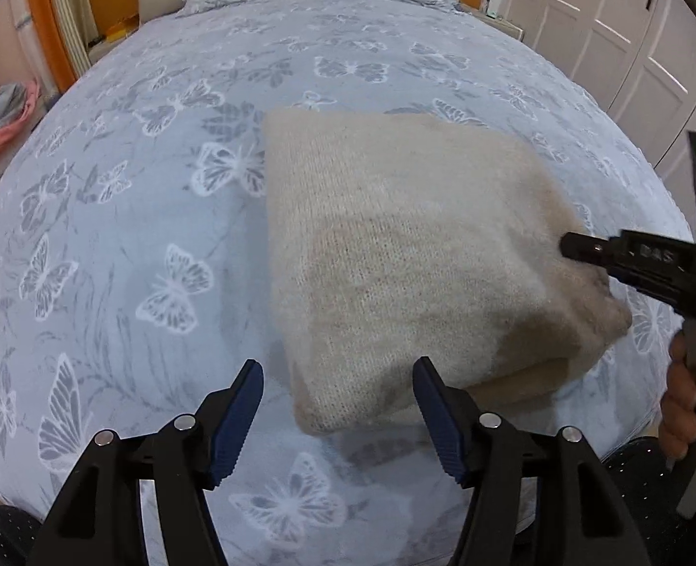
How far apart are the blue butterfly-print bedspread located at (119, 211) and the cream knitted garment located at (410, 270) in real space, point to point?
A: 45.2 centimeters
B: 28.2 centimeters
C: 72.3 centimeters
B: 28.2 centimeters
What's the distance from my viewpoint to pixel (361, 384)?
A: 12.5 centimeters
B: 19.9 centimeters
A: 12.5 centimeters
Which is further into the scene, pixel (178, 380) or the blue butterfly-print bedspread located at (119, 211)?
A: the blue butterfly-print bedspread located at (119, 211)
B: pixel (178, 380)
A: the blue butterfly-print bedspread located at (119, 211)
